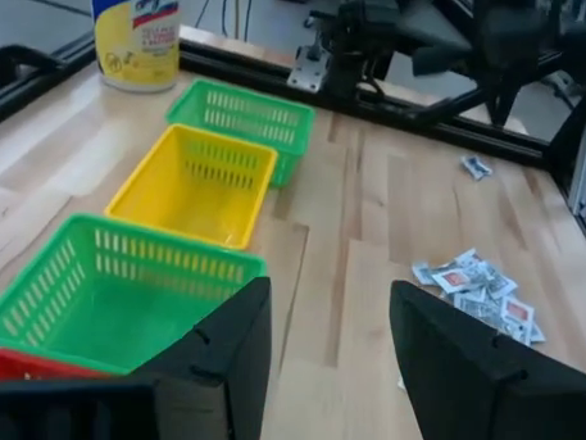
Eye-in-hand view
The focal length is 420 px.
How far into the scene is the surface at x=318, y=329, counting from the camera?

around 35.0 centimetres

For this image, determine the depth of the surface at x=139, y=316.

around 32.2 centimetres

What distance is the surface at x=310, y=243 from the camera at?

around 42.5 centimetres

Estimate the distance that separates the surface at x=419, y=159 and the surface at x=318, y=329.

around 34.6 centimetres

